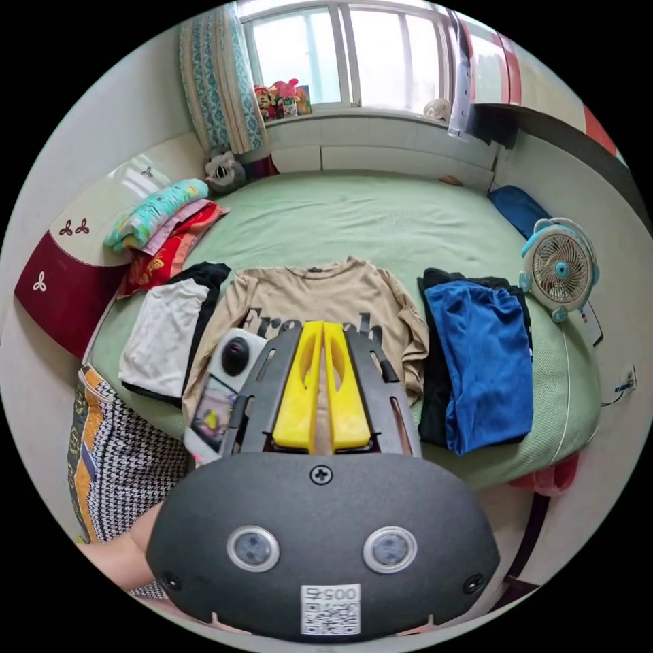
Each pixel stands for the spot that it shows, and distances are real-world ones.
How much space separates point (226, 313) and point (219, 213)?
84.5cm

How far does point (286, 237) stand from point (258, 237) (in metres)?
0.146

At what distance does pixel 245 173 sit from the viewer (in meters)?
1.211

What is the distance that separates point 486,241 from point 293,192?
1.136 m

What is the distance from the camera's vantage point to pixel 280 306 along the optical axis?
0.535 meters

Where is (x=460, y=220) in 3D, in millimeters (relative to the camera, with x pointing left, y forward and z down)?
(-680, 744, -569)

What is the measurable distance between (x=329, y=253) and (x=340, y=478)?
26.15 inches

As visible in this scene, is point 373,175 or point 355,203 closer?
point 355,203

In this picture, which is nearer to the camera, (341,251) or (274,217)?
(341,251)

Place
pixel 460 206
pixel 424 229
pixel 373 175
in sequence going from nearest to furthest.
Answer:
1. pixel 424 229
2. pixel 460 206
3. pixel 373 175

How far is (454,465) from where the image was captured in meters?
0.290

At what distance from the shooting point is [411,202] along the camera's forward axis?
2.824 feet

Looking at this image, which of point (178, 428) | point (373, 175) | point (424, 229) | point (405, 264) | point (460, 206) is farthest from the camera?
point (373, 175)

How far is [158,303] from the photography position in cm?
49.4

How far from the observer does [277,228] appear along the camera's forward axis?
0.776 m

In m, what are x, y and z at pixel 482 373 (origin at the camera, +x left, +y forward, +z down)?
(-0.293, 0.288, 0.081)

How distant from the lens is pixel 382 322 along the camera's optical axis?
465 millimetres

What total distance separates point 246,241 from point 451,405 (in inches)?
36.13

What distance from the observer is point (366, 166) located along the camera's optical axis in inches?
47.61

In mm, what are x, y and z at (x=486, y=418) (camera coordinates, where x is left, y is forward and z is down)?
(-300, 263, 167)

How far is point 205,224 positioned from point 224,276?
23.48 inches

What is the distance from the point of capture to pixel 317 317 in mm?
506

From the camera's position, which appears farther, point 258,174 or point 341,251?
point 258,174
